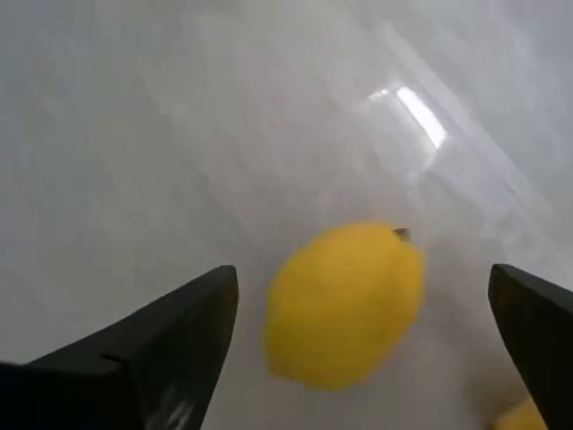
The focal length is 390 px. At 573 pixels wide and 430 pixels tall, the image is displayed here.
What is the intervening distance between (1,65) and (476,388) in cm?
29.8

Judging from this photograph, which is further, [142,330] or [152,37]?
[152,37]

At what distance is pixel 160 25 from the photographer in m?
0.205

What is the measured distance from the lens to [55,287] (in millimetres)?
223

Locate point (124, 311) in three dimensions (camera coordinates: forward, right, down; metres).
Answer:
(0.211, -0.084, 0.050)

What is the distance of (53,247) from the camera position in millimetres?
223

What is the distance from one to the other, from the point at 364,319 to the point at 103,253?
0.477ft

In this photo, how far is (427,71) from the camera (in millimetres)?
169

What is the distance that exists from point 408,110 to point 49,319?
0.716ft

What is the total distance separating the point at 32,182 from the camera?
8.91 inches

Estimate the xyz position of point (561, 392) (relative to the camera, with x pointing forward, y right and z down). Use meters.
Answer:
(0.072, 0.056, 0.036)

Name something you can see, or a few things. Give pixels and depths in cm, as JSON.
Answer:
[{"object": "yellow lemon", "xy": [345, 302], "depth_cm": 14.2}]

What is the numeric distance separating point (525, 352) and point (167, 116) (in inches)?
7.30

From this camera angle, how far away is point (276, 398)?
0.190 m

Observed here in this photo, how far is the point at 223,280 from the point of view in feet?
0.316

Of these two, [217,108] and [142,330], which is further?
[217,108]

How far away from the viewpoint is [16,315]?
23.0cm

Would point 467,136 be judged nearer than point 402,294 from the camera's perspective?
No
